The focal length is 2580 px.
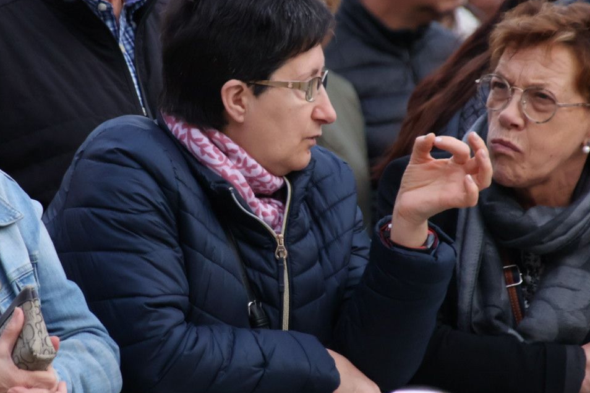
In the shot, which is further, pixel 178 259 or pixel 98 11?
pixel 98 11

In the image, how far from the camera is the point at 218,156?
19.5 ft

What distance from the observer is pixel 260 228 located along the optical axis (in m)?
5.87

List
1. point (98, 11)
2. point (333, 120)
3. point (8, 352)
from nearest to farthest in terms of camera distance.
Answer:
point (8, 352), point (333, 120), point (98, 11)

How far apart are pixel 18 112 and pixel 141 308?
1.83m

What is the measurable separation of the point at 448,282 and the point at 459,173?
0.27 meters

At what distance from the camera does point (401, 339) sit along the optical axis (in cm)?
585

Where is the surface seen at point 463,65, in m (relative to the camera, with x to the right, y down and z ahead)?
(0.48, -0.37, 7.34)

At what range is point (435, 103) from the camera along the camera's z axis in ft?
23.3

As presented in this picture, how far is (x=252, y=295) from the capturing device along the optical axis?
591 centimetres

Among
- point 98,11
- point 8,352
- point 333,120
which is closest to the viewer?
point 8,352

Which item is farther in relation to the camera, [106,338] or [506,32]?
[506,32]

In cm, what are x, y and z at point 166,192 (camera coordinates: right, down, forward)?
(-29, -1, 582)

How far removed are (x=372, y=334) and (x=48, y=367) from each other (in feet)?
3.15

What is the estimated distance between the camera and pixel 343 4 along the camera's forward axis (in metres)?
10.3

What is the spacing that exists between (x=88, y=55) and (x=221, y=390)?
2249 millimetres

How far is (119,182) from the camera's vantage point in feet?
18.9

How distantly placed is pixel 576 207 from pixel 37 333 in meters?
1.78

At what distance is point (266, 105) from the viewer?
601 cm

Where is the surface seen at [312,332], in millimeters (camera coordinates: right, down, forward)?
(39, 316, 5996)

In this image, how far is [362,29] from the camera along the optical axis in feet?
33.1

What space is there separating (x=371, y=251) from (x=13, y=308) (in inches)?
42.3

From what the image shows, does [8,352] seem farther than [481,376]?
No
